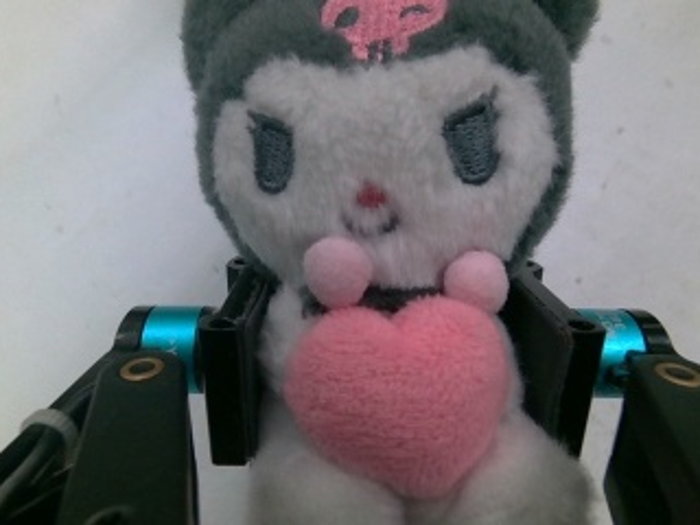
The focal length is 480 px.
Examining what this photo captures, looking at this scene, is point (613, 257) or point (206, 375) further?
point (613, 257)

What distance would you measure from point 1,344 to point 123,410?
16.9 cm

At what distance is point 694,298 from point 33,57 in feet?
0.995

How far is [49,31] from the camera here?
0.218 metres

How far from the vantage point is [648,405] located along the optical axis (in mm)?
65

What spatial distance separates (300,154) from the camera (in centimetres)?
6.0

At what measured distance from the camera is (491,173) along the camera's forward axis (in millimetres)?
61

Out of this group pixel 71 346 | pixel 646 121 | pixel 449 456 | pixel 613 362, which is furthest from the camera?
pixel 646 121

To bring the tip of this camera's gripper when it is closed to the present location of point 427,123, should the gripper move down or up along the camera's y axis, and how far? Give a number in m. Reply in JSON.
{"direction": "up", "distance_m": 0.024}

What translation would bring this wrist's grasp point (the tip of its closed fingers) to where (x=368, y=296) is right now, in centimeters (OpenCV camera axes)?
(-0.3, -0.3, -4.5)

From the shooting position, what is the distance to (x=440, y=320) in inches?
2.54

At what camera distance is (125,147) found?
8.05 inches

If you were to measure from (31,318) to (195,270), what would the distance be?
0.070 metres

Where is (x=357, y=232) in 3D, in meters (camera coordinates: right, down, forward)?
(0.001, -0.004, 0.064)

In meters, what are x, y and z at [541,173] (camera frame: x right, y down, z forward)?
(0.025, -0.012, 0.063)

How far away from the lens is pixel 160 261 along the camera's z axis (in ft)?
0.632

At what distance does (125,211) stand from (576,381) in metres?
0.183

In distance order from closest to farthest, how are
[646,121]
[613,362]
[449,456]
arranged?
1. [449,456]
2. [613,362]
3. [646,121]

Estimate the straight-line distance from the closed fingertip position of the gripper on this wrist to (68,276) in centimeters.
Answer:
14.4

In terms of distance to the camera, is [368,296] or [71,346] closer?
[368,296]

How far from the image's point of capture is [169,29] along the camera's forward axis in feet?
0.715

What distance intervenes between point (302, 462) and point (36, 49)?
0.244 metres

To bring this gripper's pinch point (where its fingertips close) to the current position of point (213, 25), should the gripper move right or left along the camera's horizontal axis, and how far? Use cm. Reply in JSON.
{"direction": "left", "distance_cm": 2.7}

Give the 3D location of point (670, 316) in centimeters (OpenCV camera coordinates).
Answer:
(12.3, 2.1, 18.6)

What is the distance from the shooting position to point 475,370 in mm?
61

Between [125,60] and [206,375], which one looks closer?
[206,375]
